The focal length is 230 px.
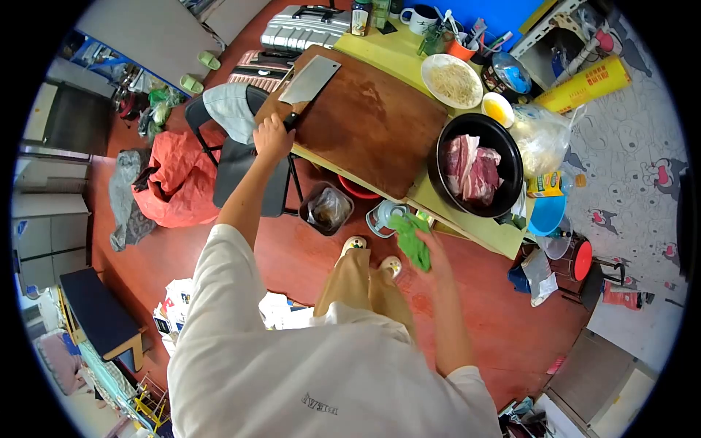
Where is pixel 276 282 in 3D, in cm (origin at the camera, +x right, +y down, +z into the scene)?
(-49.9, 37.4, 137.5)

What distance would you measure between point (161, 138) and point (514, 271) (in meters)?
2.552

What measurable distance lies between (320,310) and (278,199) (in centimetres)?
53.5

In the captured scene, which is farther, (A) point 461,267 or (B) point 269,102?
(A) point 461,267

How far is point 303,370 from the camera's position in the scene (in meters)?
0.195

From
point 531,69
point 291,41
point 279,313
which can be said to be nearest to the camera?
point 531,69

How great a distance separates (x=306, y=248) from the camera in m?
1.356

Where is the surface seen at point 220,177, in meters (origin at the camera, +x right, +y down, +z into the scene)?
(-0.638, -0.231, 0.930)

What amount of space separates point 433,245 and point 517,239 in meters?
0.414

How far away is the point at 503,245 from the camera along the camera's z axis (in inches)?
23.04

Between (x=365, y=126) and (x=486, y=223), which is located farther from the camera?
(x=486, y=223)

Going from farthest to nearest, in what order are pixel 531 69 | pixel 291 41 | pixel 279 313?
pixel 279 313 > pixel 291 41 > pixel 531 69

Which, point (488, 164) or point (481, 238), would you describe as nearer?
point (488, 164)

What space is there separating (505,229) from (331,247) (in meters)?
0.991

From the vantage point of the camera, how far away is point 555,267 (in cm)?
110.5

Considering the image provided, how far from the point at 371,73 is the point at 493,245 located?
615 millimetres

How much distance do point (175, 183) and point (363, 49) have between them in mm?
1061

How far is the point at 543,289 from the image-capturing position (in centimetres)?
112.0

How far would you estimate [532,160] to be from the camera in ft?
1.524

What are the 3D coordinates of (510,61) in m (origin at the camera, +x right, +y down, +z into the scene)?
(0.529, -0.549, 0.456)

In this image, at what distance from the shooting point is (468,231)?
2.003ft

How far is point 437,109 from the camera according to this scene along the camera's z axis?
0.534 m

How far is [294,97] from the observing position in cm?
50.2
